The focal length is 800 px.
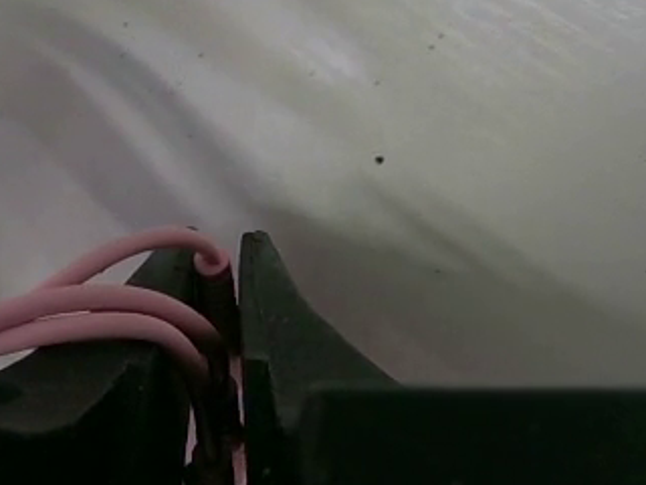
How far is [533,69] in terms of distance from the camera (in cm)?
11.3

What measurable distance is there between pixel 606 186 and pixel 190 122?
0.265 feet

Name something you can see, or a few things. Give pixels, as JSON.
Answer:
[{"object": "thin pink cable", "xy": [79, 298]}]

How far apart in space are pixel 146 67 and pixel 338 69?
0.048 m

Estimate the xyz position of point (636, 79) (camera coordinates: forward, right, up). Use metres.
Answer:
(0.105, 0.041, 0.021)

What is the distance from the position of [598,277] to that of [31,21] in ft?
0.443

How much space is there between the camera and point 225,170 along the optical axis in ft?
0.513

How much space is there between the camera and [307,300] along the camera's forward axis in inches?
4.21

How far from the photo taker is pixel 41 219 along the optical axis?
0.203m

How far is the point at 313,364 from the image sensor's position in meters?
0.086

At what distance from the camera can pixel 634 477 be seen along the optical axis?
34 mm

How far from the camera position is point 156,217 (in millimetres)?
174

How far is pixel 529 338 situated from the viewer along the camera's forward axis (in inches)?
5.10

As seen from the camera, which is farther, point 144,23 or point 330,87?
point 144,23

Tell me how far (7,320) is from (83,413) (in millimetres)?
32

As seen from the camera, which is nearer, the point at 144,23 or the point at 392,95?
the point at 392,95

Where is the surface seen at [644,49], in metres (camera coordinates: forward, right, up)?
(0.103, 0.041, 0.025)

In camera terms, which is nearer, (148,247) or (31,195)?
(148,247)
